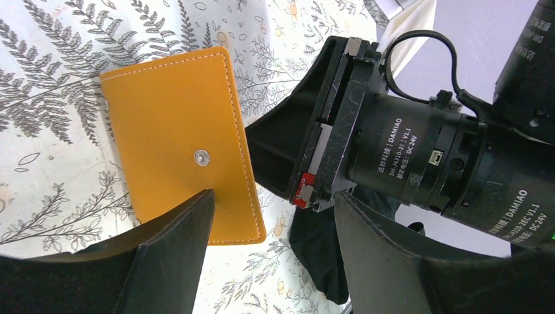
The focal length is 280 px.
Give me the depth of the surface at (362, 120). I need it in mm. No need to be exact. In camera coordinates, the surface at (362, 120) has a depth of 152 millimeters.
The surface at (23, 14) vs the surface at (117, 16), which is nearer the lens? Comparing the surface at (23, 14) and the surface at (117, 16), the smaller distance from the camera belongs to the surface at (23, 14).
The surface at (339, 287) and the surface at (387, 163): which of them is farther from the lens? Measured from the camera, the farther of the surface at (339, 287) and the surface at (387, 163) is the surface at (339, 287).
